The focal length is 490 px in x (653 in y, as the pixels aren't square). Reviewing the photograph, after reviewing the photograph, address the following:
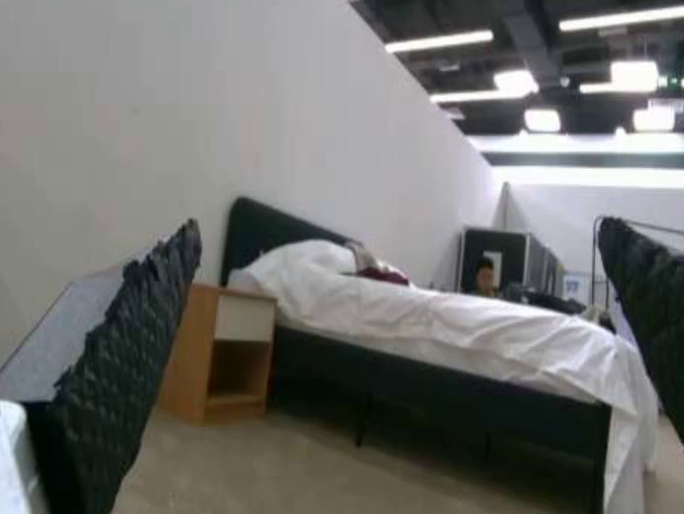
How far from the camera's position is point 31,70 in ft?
6.005

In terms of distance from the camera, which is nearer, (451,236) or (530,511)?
(530,511)

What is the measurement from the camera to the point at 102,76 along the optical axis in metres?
2.032

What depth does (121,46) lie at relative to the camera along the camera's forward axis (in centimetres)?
208.3

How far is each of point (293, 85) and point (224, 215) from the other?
742 mm

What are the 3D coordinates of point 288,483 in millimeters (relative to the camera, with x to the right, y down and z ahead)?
(-167, 532, 1579)

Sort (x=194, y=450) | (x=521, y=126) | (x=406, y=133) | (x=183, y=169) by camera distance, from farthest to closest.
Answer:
(x=521, y=126), (x=406, y=133), (x=183, y=169), (x=194, y=450)

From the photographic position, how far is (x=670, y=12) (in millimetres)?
4563

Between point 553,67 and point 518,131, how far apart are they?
1.248 meters

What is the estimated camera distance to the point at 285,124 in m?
2.859

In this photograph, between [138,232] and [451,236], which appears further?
[451,236]

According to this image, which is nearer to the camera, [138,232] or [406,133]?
[138,232]

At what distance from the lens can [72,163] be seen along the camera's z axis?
1.971m

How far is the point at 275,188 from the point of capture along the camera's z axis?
2.841 meters

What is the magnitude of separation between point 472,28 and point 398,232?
3.007m

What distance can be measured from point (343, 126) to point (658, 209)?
3.507 metres

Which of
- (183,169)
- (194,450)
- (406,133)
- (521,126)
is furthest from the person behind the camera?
(521,126)

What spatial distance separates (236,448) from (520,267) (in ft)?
10.598

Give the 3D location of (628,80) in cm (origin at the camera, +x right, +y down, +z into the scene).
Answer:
(336.9, -155.7, 561.7)

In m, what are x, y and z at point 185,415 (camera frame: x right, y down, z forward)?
(-0.619, 0.468, 2.000)

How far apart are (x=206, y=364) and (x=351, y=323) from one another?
1.994ft

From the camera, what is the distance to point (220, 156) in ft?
8.269

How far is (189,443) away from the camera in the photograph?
5.746 ft
